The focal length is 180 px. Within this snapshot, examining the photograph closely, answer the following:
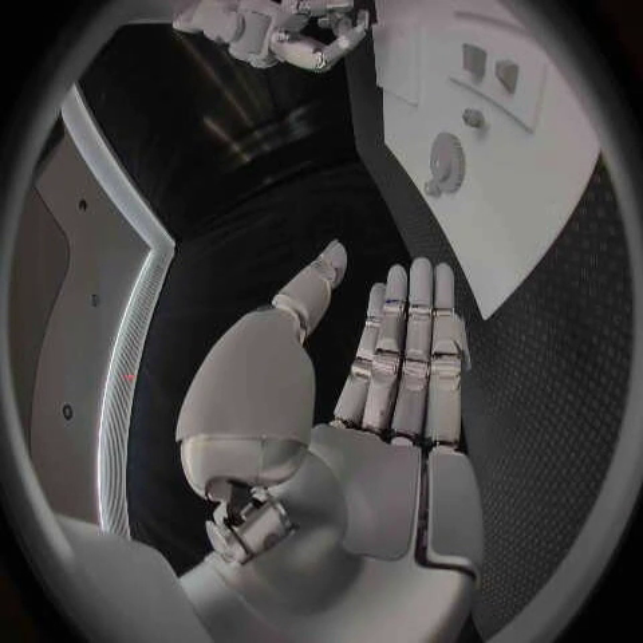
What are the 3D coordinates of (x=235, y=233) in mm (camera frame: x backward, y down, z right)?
(-1125, -485, -613)

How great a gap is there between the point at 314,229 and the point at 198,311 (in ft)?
2.631

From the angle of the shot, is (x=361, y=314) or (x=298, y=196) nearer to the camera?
(x=361, y=314)

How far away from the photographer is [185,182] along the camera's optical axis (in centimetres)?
89.3

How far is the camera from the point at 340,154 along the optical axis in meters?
1.090

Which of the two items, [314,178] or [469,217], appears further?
[314,178]

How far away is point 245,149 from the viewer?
895mm

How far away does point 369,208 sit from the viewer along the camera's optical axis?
3.328ft

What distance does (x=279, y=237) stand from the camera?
1039mm

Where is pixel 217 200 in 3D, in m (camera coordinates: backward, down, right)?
(-1.102, -0.713, -0.780)

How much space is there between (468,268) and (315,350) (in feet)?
2.079

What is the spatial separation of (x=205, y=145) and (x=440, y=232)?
50.17 inches

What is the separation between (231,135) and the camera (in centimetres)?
79.2

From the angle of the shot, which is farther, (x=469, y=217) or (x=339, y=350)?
(x=339, y=350)

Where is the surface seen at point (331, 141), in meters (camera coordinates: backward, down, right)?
(-1.000, -0.962, 0.048)

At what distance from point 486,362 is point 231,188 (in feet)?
4.850

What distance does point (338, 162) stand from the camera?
114.0 cm

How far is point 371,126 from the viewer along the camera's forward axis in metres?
0.373

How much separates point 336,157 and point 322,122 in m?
0.249

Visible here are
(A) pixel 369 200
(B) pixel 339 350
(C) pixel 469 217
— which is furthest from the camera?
(A) pixel 369 200

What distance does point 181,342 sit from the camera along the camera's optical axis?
0.923m

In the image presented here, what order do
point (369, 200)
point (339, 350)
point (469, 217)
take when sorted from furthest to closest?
1. point (369, 200)
2. point (339, 350)
3. point (469, 217)

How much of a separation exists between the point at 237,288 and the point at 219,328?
209 mm
